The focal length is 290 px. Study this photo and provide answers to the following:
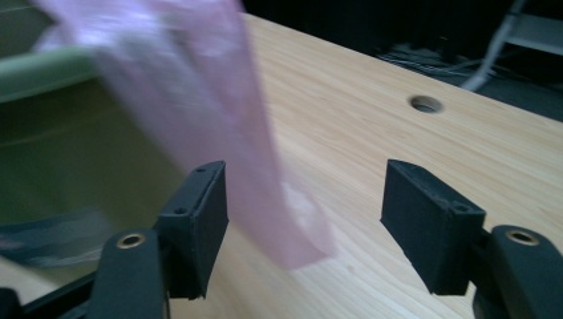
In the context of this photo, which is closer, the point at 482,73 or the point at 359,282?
the point at 359,282

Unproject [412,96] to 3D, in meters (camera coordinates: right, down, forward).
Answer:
(0.204, -0.098, 0.447)

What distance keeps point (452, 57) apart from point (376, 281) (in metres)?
2.115

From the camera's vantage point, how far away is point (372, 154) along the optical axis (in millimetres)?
351

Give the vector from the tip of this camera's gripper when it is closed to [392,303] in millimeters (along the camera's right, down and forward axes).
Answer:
(79, 107, 115)

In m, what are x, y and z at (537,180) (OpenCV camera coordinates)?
(0.286, 0.023, 0.320)

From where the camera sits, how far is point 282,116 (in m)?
0.409

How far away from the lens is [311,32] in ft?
5.560

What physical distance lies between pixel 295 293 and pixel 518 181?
0.917 ft

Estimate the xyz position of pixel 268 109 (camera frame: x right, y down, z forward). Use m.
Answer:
(-0.018, -0.073, 0.422)

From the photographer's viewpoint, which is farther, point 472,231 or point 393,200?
point 393,200

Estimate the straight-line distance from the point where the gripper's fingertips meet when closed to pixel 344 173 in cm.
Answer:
22.6

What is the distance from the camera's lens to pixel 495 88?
5.543 ft

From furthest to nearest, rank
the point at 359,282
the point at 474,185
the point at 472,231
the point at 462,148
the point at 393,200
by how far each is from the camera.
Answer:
1. the point at 462,148
2. the point at 474,185
3. the point at 359,282
4. the point at 393,200
5. the point at 472,231

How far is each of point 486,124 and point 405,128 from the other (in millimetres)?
116

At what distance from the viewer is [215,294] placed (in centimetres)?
23.3

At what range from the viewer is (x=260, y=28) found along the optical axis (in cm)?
65.6

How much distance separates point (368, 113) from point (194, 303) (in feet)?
1.061

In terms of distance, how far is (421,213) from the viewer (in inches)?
3.10

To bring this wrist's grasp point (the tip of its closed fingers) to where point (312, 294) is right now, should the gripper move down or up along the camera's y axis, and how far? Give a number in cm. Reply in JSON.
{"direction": "down", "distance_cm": 10.3}

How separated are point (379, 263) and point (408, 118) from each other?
23.3cm

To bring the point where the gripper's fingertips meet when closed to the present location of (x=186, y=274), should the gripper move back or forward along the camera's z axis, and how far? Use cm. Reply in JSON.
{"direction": "back", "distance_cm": 4.4}

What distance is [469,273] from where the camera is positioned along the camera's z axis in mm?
69

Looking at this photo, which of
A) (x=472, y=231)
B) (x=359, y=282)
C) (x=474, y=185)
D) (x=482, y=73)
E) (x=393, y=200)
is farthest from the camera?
(x=482, y=73)

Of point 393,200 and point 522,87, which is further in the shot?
point 522,87

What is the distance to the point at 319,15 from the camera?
1.618 metres

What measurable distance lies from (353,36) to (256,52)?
50.66 inches
